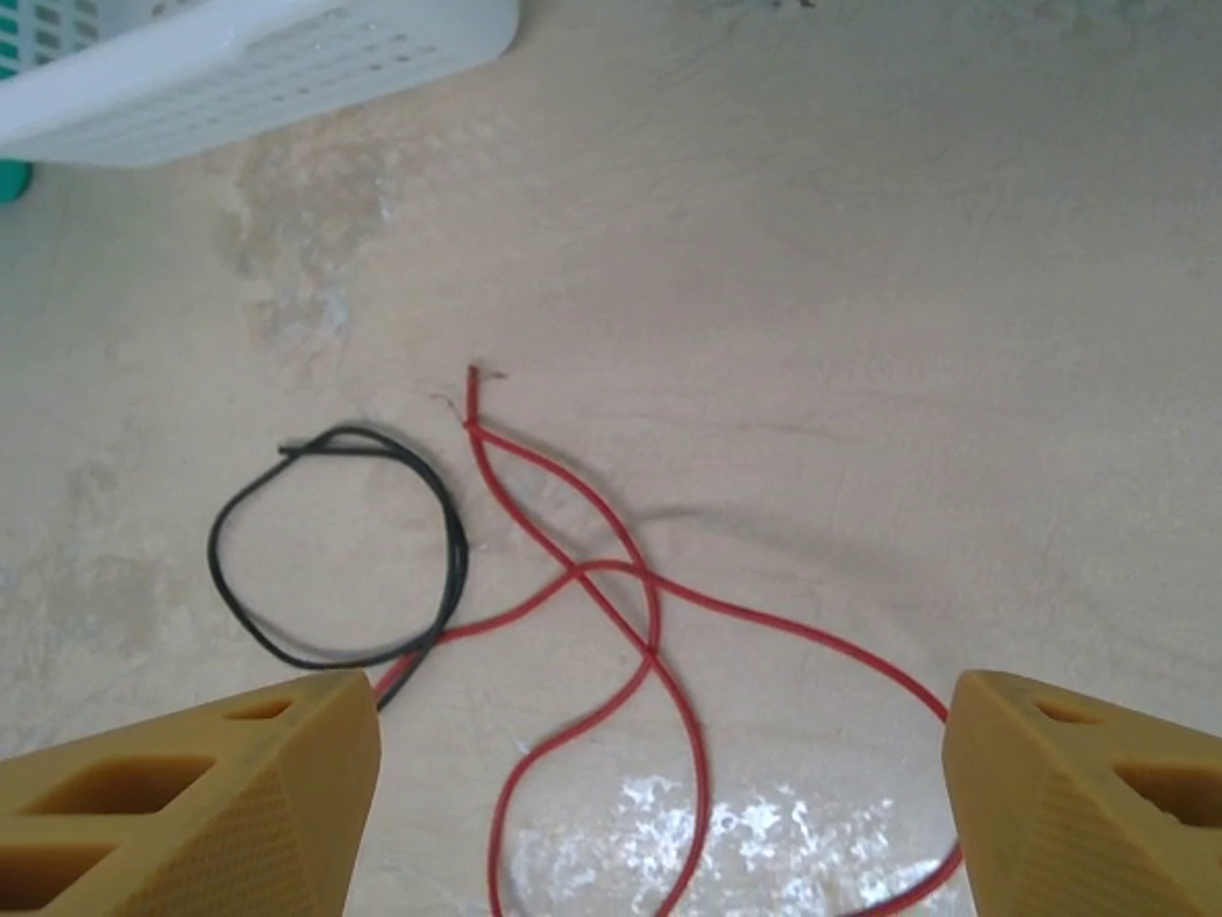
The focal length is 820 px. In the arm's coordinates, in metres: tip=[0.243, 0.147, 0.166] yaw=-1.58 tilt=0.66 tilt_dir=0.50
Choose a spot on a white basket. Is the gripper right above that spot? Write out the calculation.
White basket: at (157, 44)
Where the gripper would land: (852, 583)
Error right in the picture ≈ -0.155 m
Error up in the picture ≈ 0.140 m
Picture right, in the arm's axes = (cos(yaw), sin(yaw)) = (cos(-1.58), sin(-1.58)) = (-0.009, -1.000)
Picture up, in the arm's axes = (-sin(yaw), cos(yaw)) = (1.000, -0.009)
Move = error right × picture right + error up × picture up = -0.155 × (-0.009, -1.000) + 0.140 × (1.000, -0.009) = (0.141, 0.154) m
Target = tip + move = (0.243, 0.147) + (0.141, 0.154) = (0.384, 0.301) m
Length of the move = √(0.141² + 0.154²) = 0.209 m
Lined up (within 0.02 m)? 0.209 ≥ 0.02, so no
